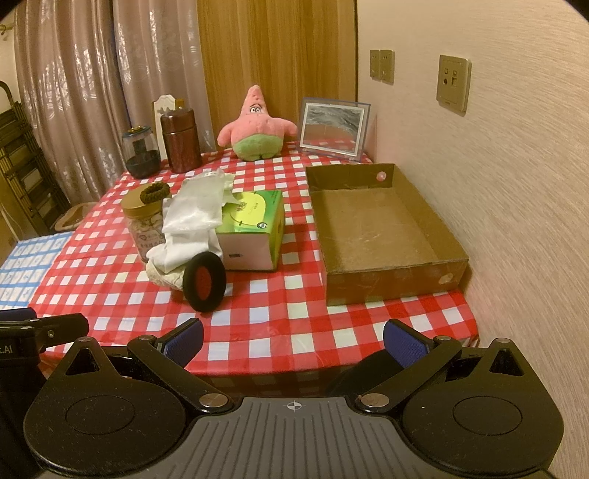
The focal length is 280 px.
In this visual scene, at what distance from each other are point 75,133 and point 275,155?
5.832ft

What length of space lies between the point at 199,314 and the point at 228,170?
51.2 cm

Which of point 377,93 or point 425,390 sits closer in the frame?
point 425,390

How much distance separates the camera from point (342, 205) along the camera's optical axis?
1.865 ft

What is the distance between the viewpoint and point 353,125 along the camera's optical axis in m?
0.70

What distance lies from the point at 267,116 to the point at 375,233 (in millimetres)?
512

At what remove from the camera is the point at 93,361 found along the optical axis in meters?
0.07

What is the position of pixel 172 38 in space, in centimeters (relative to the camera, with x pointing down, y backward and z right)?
(-134.6, -117.6, -75.5)

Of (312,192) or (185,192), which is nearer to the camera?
(185,192)

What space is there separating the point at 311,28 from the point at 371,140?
421 millimetres

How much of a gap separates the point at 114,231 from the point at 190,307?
1.168ft

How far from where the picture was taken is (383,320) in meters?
0.35

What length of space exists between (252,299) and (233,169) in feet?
1.64

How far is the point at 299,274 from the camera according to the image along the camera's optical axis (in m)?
0.43

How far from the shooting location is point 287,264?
0.45m

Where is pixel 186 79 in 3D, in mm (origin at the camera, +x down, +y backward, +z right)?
(-1121, -1395, -691)

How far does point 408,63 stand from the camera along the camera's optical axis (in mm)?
429

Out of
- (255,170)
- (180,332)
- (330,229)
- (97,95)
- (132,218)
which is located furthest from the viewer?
(97,95)

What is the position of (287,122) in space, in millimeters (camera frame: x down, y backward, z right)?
(-412, -782, -21)

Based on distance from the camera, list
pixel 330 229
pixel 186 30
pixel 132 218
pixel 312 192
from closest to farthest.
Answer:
pixel 132 218
pixel 330 229
pixel 312 192
pixel 186 30

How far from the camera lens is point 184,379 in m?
0.07

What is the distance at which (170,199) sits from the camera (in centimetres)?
40.3
